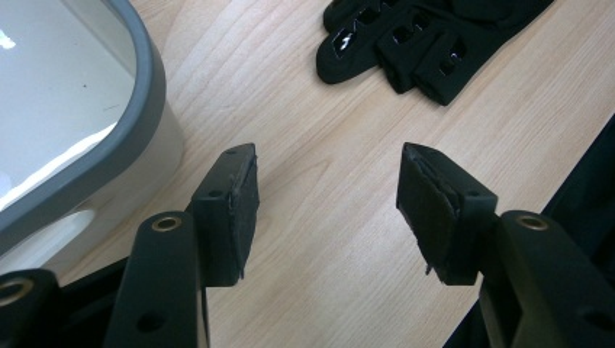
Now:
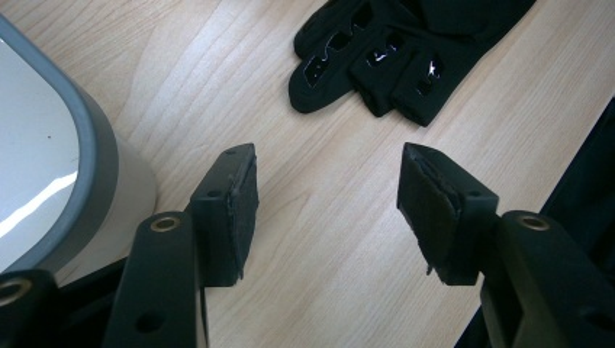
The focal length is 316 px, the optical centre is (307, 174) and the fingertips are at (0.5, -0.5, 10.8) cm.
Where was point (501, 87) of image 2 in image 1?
[520, 75]
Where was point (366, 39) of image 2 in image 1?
[393, 17]
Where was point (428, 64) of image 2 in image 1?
[451, 46]
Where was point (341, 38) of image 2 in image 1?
[370, 14]
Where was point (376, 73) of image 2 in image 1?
[401, 50]
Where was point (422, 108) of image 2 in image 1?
[444, 87]
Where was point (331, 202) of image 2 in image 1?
[350, 170]
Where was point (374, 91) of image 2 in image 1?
[398, 67]
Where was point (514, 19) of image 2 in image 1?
[537, 10]
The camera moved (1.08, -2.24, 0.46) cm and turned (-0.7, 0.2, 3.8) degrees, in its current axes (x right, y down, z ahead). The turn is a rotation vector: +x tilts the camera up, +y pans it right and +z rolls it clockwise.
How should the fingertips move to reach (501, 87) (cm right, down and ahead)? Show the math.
In image 1: (520, 75)
Lens distortion: small
Corrected for the turn = (520, 75) rotated by (0.7, -0.2, -3.8) degrees = (512, 57)
Shift in y = 57 - 87 = -30 px
Pixels from centre = 57 - 174 = -117 px
Depth = (focal length * move down - pixels from centre * move ahead) / shift = (316 * (-2.24) - (-117) * 0.46) / (-30) = (-707.84 - (-53.82)) / (-30) = -654.02 / (-30) = 21.8 cm
Right of the camera = (x - centre x) * depth / focal length = (501 - 307) * 21.8 / 316 = 13.4 cm
Down from the camera = (y - centre y) * depth / focal length = (87 - 174) * 21.8 / 316 = -6.0 cm
Offset = (right, down, depth) - fingertips = (13.4, -6.0, 21.8) - (0.5, -0.5, 10.8) = (12.9, -5.5, 11.0) cm
Would closing now pinch that exact spot? no
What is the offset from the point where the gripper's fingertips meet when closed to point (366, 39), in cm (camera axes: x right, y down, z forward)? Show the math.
In image 1: (393, 17)
Lens distortion: small
Corrected for the turn = (393, 17) rotated by (0.7, -0.2, -3.8) degrees = (382, 7)
Shift in y = 7 - 39 = -32 px
Pixels from centre = 7 - 174 = -167 px
Depth = (focal length * move down - pixels from centre * move ahead) / shift = (316 * (-2.24) - (-167) * 0.46) / (-32) = (-707.84 - (-76.82)) / (-32) = -631.02 / (-32) = 19.7 cm
Right of the camera = (x - centre x) * depth / focal length = (366 - 307) * 19.7 / 316 = 3.7 cm
Down from the camera = (y - centre y) * depth / focal length = (39 - 174) * 19.7 / 316 = -8.4 cm
Offset = (right, down, depth) - fingertips = (3.7, -8.4, 19.7) - (0.5, -0.5, 10.8) = (3.2, -7.9, 8.9) cm
Would closing now pinch that exact spot? no
